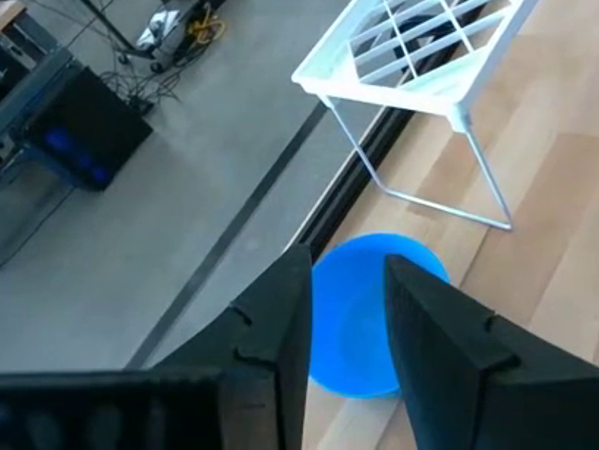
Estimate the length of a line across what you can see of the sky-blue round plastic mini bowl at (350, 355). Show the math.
Actual size ≈ 11.8 cm
Opposite edges: (328, 389), (397, 235)
Size in the image = √((397 − 328)² + (389 − 235)²) = 169 px
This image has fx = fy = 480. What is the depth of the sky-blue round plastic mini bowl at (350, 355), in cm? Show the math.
Distance from the camera = focal length × actual size / size in the image = 480 × 11.8 / 169 = 33.5 cm
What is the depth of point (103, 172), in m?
2.494
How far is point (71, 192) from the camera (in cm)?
270.2
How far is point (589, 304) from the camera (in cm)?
30.2
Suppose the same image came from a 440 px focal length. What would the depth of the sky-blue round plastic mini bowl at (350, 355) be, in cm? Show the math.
Distance from the camera = focal length × actual size / size in the image = 440 × 11.8 / 169 = 30.7 cm
